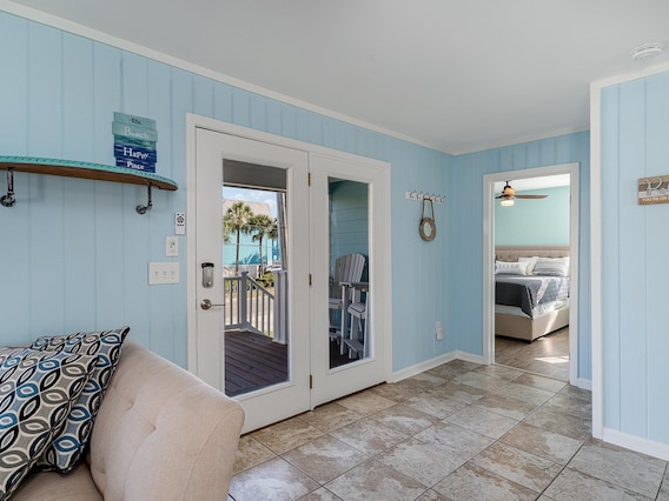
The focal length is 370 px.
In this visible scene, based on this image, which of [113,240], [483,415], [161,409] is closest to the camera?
[161,409]

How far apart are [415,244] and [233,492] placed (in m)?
2.76

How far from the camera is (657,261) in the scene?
239 cm

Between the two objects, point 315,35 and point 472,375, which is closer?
point 315,35

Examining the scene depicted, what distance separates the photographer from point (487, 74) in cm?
249

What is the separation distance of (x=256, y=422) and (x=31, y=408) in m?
1.70

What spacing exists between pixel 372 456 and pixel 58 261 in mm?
2096

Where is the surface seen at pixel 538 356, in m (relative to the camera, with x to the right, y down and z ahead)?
(2.47, 1.29, 4.52)

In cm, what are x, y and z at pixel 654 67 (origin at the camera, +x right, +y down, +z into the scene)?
(203, -117, 239)

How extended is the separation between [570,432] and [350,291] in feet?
6.32

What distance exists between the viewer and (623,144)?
2506 mm

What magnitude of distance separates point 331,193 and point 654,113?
2245mm

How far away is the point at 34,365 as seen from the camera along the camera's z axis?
123 centimetres

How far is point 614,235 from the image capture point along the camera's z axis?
2.54m

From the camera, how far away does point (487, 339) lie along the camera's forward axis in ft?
13.8

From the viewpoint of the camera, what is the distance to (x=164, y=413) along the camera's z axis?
1.09 m

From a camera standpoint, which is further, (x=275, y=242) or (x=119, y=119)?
(x=275, y=242)

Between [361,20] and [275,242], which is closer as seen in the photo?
[361,20]

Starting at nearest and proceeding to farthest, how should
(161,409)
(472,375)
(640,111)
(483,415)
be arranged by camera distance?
(161,409)
(640,111)
(483,415)
(472,375)

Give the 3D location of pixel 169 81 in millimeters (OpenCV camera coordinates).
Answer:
(-1003, -1022, 2217)

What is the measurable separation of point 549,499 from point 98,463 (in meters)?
2.10

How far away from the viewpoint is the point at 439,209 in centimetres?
429

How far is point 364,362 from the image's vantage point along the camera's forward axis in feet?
11.2
